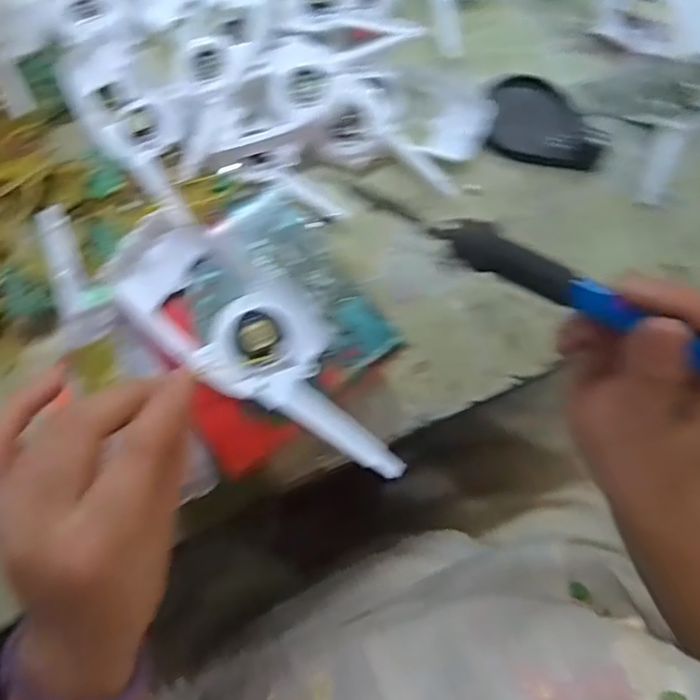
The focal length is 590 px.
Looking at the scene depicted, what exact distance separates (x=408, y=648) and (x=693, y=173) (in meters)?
0.35

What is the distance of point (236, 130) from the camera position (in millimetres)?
393

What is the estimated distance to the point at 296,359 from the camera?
0.29 meters

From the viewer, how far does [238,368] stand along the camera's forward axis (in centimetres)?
28.6

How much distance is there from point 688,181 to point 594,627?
288 millimetres

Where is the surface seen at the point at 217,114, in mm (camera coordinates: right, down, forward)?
(-94, -167, 391)

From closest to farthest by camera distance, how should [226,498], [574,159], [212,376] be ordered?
[212,376] < [226,498] < [574,159]

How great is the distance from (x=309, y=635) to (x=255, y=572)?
7.65 inches

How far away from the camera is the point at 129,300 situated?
28.4cm

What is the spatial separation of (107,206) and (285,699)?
310 millimetres

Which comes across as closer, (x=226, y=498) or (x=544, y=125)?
(x=226, y=498)

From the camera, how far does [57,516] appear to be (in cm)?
20.7

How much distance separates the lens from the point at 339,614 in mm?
381

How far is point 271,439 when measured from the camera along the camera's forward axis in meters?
0.30

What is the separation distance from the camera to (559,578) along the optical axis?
15.90 inches

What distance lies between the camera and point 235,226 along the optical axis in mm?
309

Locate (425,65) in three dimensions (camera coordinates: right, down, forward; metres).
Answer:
(0.055, -0.216, 0.433)

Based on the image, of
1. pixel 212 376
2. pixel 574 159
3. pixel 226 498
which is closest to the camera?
pixel 212 376

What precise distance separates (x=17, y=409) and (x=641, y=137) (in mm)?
434

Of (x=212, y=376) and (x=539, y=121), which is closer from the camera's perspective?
(x=212, y=376)

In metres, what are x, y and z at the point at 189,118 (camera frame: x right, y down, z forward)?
(-0.115, -0.165, 0.391)

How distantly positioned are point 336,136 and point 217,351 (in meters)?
0.20
